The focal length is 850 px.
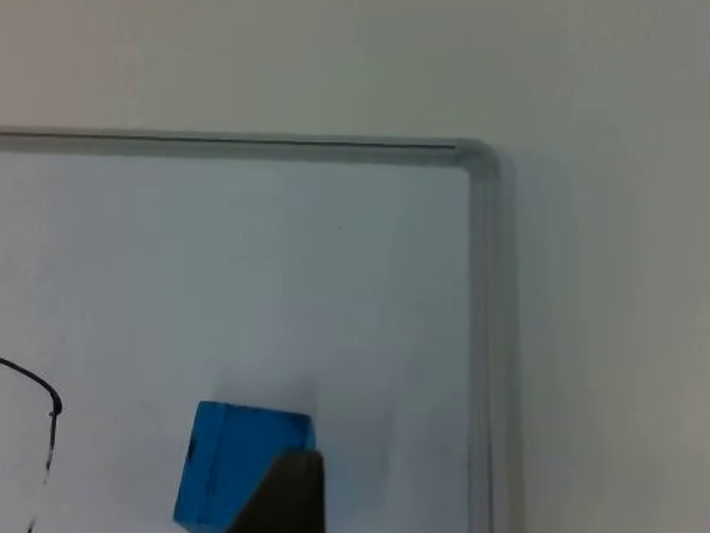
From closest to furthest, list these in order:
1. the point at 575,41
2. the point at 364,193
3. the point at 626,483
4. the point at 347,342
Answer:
the point at 626,483
the point at 347,342
the point at 364,193
the point at 575,41

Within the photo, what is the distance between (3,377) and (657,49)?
0.41 metres

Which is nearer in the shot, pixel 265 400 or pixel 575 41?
pixel 265 400

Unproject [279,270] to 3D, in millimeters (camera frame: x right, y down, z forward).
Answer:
(-40, 2, 452)

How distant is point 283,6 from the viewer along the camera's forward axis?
0.53m

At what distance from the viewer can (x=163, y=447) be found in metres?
0.41

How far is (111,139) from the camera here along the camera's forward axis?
0.49 metres

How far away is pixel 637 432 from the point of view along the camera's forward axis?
1.352ft

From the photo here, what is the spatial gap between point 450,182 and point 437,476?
0.16 meters

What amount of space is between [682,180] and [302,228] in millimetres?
209

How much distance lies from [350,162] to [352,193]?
2.0 centimetres

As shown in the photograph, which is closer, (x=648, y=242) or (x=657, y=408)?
(x=657, y=408)

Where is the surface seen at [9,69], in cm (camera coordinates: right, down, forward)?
(-20.6, -11.8, 51.9)

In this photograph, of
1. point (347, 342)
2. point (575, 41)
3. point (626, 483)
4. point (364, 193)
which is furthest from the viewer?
point (575, 41)

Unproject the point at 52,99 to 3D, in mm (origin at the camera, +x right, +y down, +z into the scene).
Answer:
(-177, -98, 509)

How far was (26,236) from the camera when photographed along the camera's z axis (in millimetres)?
466

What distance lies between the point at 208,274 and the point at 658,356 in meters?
0.23

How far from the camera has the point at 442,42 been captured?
1.697ft

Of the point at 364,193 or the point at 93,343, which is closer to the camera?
the point at 93,343

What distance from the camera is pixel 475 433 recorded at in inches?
16.25

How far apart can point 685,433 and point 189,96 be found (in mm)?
327

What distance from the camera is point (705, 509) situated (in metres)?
0.40

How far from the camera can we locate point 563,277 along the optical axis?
448mm
